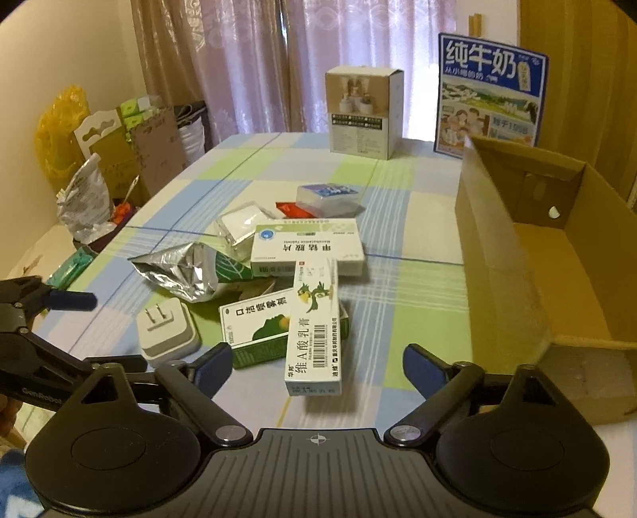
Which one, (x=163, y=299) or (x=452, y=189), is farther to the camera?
(x=452, y=189)

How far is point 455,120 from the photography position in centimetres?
50.8

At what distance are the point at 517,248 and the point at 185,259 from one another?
0.323 metres

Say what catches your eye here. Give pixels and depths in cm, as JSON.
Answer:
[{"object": "crumpled foil pouch", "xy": [186, 274], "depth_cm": 31.4}, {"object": "cardboard box", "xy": [517, 255], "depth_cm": 16.3}, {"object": "red sachet", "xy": [288, 207], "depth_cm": 41.0}, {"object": "small white packet", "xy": [243, 222], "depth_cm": 37.8}, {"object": "wider white medicine box", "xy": [308, 245], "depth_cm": 32.0}, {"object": "long ointment box", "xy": [314, 330], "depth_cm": 21.9}]

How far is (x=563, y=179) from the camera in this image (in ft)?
1.008

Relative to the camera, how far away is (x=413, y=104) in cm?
121.5

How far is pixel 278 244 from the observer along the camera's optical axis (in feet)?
1.046

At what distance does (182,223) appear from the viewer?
17.74 inches

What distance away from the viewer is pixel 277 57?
117.7cm

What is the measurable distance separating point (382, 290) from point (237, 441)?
278 millimetres

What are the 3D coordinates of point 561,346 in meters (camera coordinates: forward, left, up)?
(0.107, -0.121, -0.034)

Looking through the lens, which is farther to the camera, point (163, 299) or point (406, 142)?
point (406, 142)

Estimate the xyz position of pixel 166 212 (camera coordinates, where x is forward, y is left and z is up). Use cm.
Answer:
(48.3, 27.3, 11.4)

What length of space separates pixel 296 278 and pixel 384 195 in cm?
27.0

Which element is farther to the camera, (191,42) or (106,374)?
(191,42)

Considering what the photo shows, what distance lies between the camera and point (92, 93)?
1099 mm

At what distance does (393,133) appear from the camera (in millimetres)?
541

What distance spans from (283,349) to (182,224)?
0.310m
